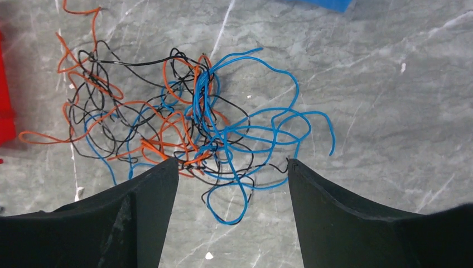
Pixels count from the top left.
| lateral correction for the red plastic bin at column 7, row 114 | left |
